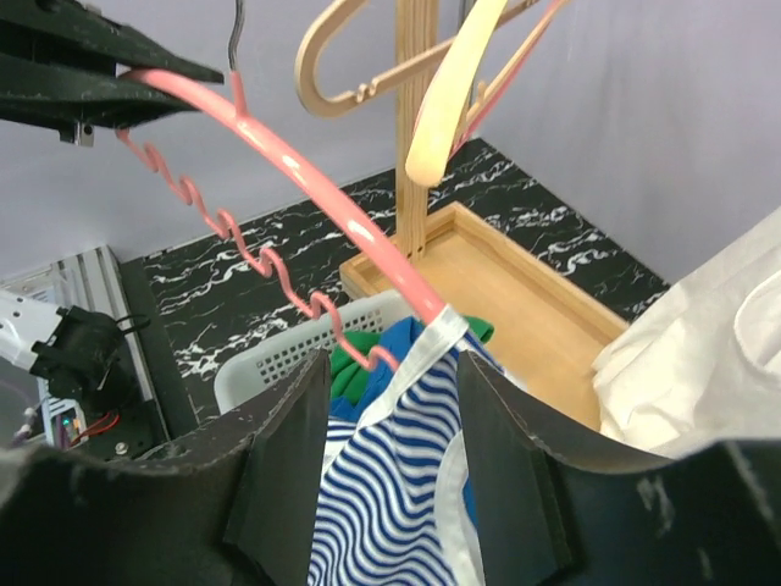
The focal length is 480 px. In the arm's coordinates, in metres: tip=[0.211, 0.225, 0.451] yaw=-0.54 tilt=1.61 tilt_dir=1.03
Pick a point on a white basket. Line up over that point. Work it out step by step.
White basket: at (261, 365)
Spot straight below the gripper: below the picture
Gap right in the picture ≈ -0.152 m
Gap up in the picture ≈ 0.230 m
Picture right, in the arm's axes = (cos(yaw), sin(yaw)) = (cos(-0.54), sin(-0.54)) = (0.858, -0.514)
Picture up, in the arm's axes = (-sin(yaw), cos(yaw)) = (0.514, 0.858)
Move = gap right · picture right + gap up · picture up = -0.152 · (0.858, -0.514) + 0.230 · (0.514, 0.858) = (-0.012, 0.275) m
Target = tip + move = (0.211, 0.225) + (-0.012, 0.275) = (0.199, 0.500) m
Length of the move = √((-0.012)² + 0.275²) = 0.275 m
Lined up to begin with (within 0.02 m)? 0.275 ≥ 0.02, so no
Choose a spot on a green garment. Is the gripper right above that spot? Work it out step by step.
Green garment: at (348, 377)
Spot straight below the gripper: below the picture
Gap right in the picture ≈ -0.049 m
Gap up in the picture ≈ 0.208 m
Picture right, in the arm's axes = (cos(yaw), sin(yaw)) = (cos(-0.54), sin(-0.54)) = (0.858, -0.514)
Picture up, in the arm's axes = (-sin(yaw), cos(yaw)) = (0.514, 0.858)
Move = gap right · picture right + gap up · picture up = -0.049 · (0.858, -0.514) + 0.208 · (0.514, 0.858) = (0.065, 0.204) m
Target = tip + move = (0.211, 0.225) + (0.065, 0.204) = (0.276, 0.429) m
Length of the move = √(0.065² + 0.204²) = 0.214 m
Lined up (within 0.02 m)? 0.214 ≥ 0.02, so no
